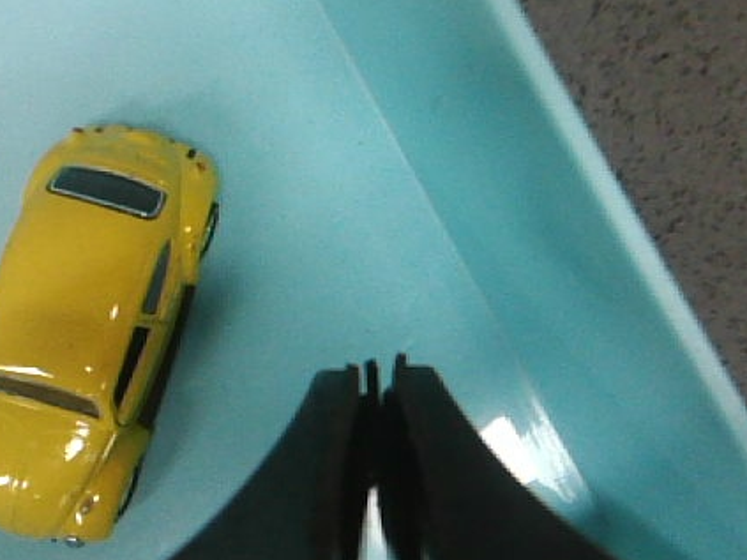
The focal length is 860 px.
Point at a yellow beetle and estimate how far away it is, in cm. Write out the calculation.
Pixel: (45, 440)
Endpoints: (12, 530), (151, 131)
Apparent size = sqrt((151 - 12)^2 + (530 - 131)^2) = 423 px
True size: about 10.3 cm
Depth = focal length * true size / apparent size = 860 * 10.3 / 423 = 20.9 cm
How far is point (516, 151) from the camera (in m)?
0.17
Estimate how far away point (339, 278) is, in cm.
24.3
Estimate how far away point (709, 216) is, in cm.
25.5
